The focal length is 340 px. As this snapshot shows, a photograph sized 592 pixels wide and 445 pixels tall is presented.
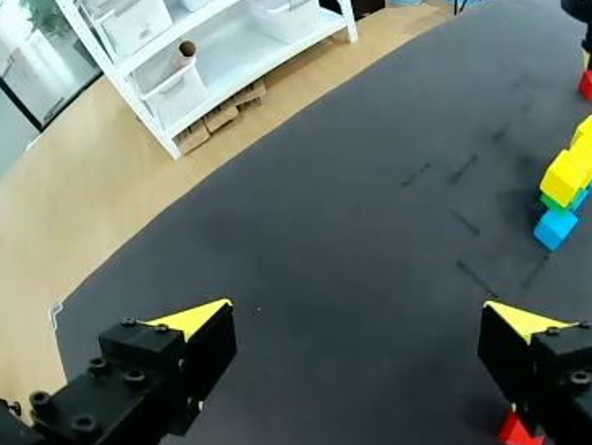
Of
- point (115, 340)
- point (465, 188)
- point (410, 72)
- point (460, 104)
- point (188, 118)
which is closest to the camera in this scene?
point (115, 340)

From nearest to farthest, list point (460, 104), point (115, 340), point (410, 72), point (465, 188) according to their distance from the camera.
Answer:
point (115, 340), point (465, 188), point (460, 104), point (410, 72)

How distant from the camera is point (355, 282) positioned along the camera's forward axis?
1.041ft

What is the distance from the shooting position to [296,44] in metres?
1.487

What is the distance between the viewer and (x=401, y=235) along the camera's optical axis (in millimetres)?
323

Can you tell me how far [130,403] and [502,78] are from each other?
0.498m

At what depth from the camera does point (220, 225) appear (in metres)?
0.397

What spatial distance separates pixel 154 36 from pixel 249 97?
0.567 metres

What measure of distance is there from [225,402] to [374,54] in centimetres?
163.7

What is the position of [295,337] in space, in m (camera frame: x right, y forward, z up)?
(-0.004, 0.311, -0.109)

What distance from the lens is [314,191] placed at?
0.378m

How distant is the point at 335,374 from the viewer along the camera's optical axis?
0.284 metres

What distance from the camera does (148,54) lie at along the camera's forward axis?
1.151m

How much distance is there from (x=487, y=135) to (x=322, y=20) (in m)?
1.509

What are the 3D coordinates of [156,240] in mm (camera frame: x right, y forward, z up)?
(-183, 418, -27)

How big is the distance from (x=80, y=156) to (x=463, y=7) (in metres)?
2.549

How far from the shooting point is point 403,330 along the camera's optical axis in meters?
0.282

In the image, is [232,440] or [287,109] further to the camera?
[287,109]

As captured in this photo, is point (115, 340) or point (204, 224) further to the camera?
point (204, 224)

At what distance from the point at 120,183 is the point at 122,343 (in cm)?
182.4

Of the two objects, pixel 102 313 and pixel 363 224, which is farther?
pixel 102 313

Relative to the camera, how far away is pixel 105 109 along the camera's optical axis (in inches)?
83.36

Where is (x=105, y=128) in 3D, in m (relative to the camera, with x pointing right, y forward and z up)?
(-1.308, 1.981, 0.574)
